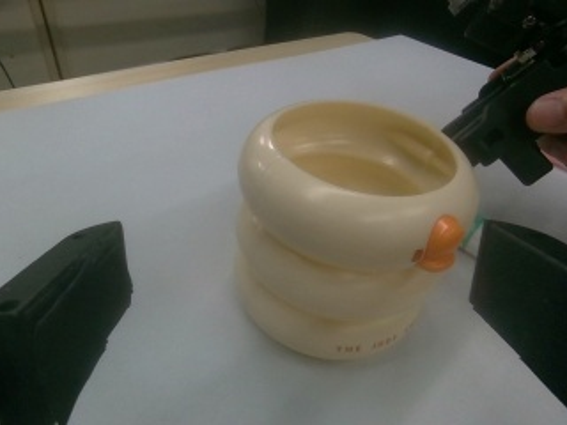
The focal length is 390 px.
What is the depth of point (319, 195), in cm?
13.9
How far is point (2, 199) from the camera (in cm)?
26.5
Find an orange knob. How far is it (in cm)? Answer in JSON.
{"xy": [440, 241], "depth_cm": 13.4}
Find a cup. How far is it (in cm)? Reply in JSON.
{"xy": [357, 232], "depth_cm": 13.4}
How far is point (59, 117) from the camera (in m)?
0.352
